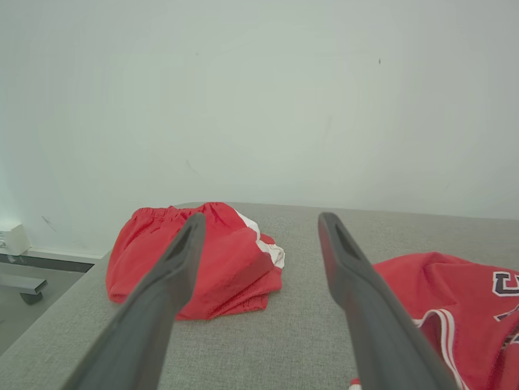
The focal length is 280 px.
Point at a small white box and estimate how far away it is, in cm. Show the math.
Pixel: (5, 232)
Opposite edges: (2, 221), (16, 255)
Size in pixels = sqrt((16 - 2)^2 + (255 - 221)^2) = 37 px
Actual size: about 10.9 cm
Depth = focal length * actual size / size in pixels = 280 * 10.9 / 37 = 82.5 cm
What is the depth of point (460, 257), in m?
0.349
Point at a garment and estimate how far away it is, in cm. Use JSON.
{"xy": [241, 265], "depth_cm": 26.8}
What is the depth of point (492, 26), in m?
0.480
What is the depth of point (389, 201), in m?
0.636
